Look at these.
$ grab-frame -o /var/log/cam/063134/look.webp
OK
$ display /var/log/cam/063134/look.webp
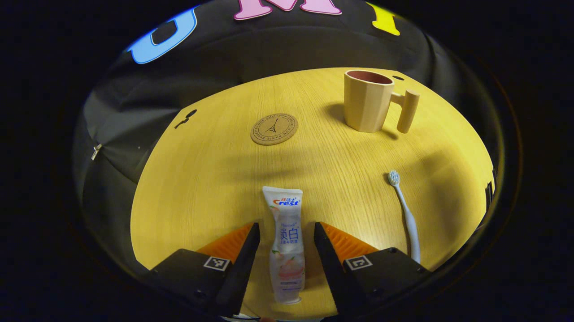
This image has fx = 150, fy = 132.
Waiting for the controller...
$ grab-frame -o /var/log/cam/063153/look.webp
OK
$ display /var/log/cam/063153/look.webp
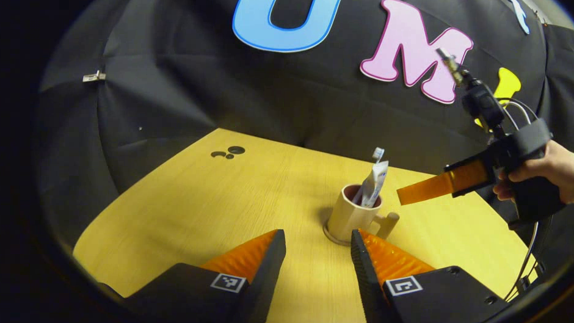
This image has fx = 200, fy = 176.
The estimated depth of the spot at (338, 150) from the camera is 67.5 centimeters.
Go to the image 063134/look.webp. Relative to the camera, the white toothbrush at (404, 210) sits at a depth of 12.7 centimeters.
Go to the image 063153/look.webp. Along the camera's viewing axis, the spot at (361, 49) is 42.5 centimeters out.
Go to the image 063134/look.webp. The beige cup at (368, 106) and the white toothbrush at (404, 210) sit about 17.3 centimeters from each other.
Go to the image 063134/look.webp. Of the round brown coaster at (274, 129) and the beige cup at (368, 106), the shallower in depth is the beige cup.
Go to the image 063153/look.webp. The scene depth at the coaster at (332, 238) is 33.7 centimeters.
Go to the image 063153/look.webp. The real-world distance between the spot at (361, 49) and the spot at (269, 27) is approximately 26.8 centimeters.
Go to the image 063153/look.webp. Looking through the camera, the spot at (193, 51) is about 48.1 centimeters away.
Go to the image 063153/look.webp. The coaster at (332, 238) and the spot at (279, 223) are 10.5 centimeters apart.
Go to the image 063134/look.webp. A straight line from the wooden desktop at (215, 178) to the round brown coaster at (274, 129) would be 15.0 centimeters long.
